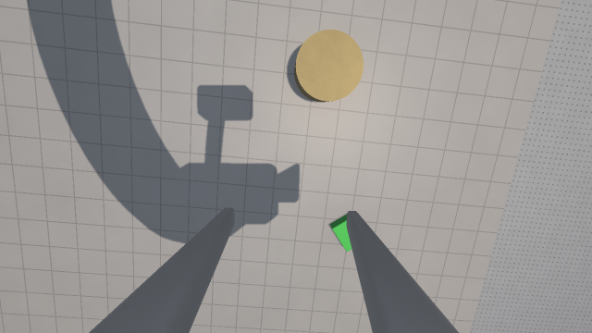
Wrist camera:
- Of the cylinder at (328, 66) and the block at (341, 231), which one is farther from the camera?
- the block
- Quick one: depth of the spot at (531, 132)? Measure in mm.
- 1235 mm
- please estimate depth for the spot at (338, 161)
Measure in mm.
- 294 mm
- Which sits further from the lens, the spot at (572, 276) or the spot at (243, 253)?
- the spot at (572, 276)
